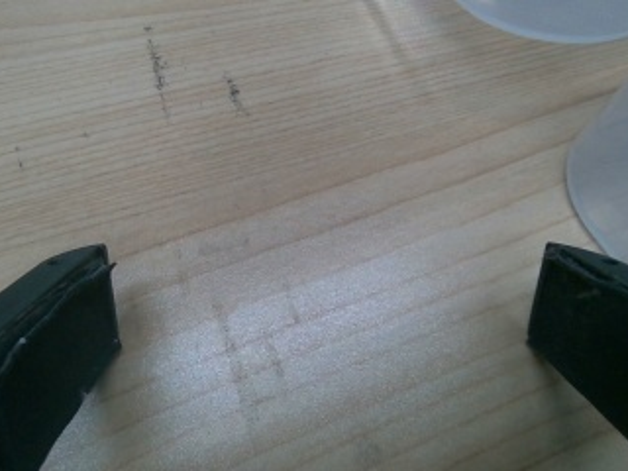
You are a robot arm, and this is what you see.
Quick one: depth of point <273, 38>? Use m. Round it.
Roughly 0.14 meters from the viewpoint.

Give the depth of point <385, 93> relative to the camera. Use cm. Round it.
13 centimeters, roughly.

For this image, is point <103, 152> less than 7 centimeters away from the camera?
no

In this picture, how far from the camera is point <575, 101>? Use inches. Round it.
I'd say 5 inches.

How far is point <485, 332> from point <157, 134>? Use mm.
101 millimeters

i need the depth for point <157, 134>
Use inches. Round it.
About 5 inches from the camera.

